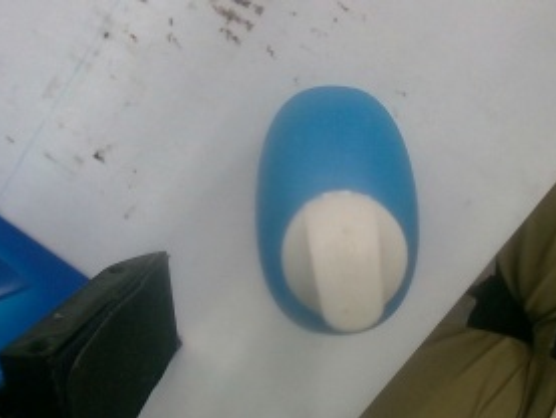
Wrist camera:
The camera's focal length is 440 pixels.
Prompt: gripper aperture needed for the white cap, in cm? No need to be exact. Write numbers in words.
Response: Three centimetres.

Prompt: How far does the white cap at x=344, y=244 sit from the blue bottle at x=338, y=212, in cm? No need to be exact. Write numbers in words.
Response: One centimetre.

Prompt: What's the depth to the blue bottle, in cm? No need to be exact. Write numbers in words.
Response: Eleven centimetres.

